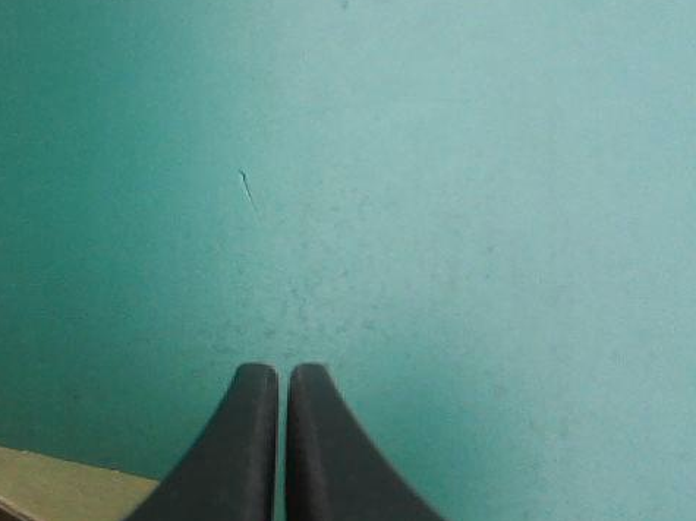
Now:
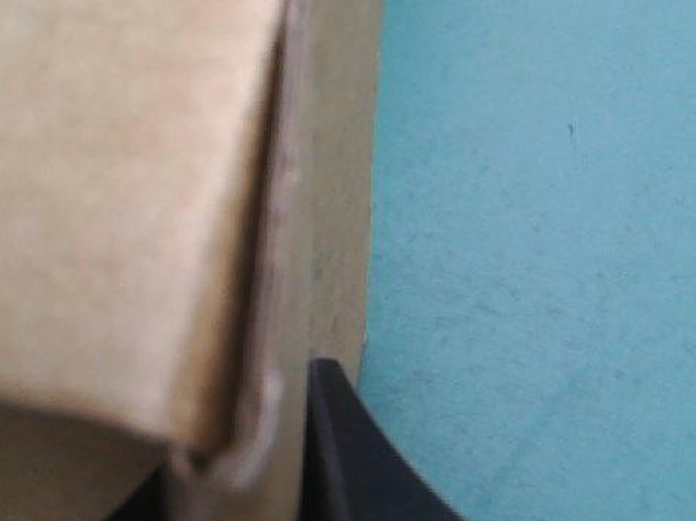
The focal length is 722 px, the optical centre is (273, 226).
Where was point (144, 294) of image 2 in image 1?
out of view
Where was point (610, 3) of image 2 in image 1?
[241, 90]
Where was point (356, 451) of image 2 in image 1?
on the gripper
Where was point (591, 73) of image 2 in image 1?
[244, 157]
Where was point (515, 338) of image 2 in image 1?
hidden
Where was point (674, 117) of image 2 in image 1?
[312, 172]
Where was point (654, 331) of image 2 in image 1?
[342, 347]
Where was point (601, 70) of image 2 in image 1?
[251, 152]
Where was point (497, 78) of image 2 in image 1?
[179, 186]
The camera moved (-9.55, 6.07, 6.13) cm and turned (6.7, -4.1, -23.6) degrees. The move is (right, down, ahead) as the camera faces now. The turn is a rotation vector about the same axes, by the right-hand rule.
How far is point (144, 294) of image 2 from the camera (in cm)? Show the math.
In image 1: out of view, so can't triangulate
Depth by eye ~ 7.1 cm
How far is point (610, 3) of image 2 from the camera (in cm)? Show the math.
In image 1: (241, 90)
Lens distortion: small
With the camera's turn undone = (241, 90) rotated by (-6.7, 4.1, 23.6) degrees = (331, 182)
Disparity in x = 331 - 610 = -279 px
Pixels from centre = 331 - 273 = 58 px
Depth = (focal length * move right - pixels from centre * move ahead) / disparity = (722 * (-9.55) - 58 * 6.13) / (-279) = (-6895.1 - 355.54) / (-279) = -7250.64 / (-279) = 26.0 cm
